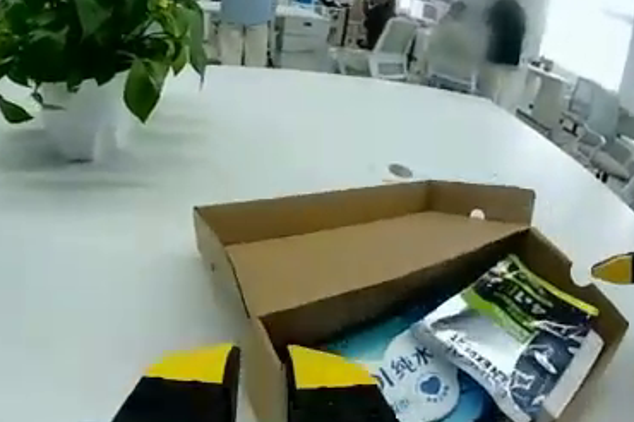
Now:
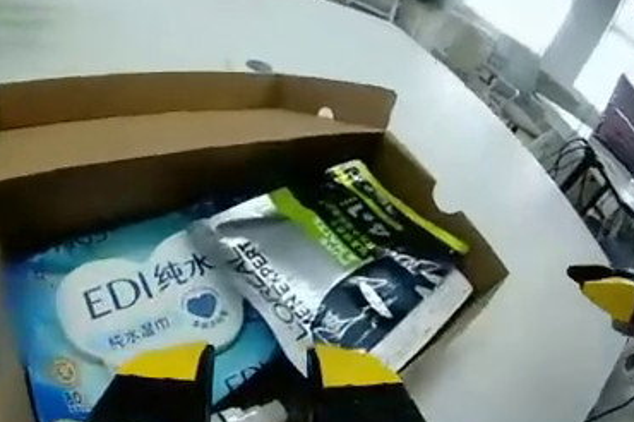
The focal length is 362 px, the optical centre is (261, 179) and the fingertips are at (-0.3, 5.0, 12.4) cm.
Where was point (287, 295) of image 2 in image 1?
[489, 368]
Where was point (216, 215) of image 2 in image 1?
[428, 316]
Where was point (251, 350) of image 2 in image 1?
[466, 412]
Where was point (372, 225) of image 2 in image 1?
[532, 306]
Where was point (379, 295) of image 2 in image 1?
[547, 358]
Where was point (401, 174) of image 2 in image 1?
[545, 260]
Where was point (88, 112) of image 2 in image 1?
[281, 230]
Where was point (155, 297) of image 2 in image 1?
[396, 385]
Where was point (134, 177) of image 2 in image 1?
[367, 295]
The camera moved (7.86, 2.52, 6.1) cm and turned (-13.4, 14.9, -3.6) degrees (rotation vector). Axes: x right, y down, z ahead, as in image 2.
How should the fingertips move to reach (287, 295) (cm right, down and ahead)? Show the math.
Match in image 1: (489, 368)
Lens distortion: too large to triangulate
Depth ~ 17.8 cm
Right of the camera ~ 1.3 cm
Down from the camera ~ 5.9 cm
Offset = (right, down, depth) - fingertips = (1.3, 5.9, 17.8) - (-0.3, 5.0, 12.4) = (1.6, 0.9, 5.4) cm
Between the fingers? no
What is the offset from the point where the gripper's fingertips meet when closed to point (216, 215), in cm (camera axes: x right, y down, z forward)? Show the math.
Match in image 1: (428, 316)
Lens distortion: too large to triangulate
Depth ~ 21.6 cm
Right of the camera = (x - centre x) * depth / focal length = (216 - 261) * 21.6 / 362 = -2.7 cm
Down from the camera = (y - centre y) * depth / focal length = (215 - 179) * 21.6 / 362 = 2.1 cm
Offset = (right, down, depth) - fingertips = (-2.7, 2.1, 21.6) - (-0.3, 5.0, 12.4) = (-2.4, -2.9, 9.2) cm
Between the fingers? no
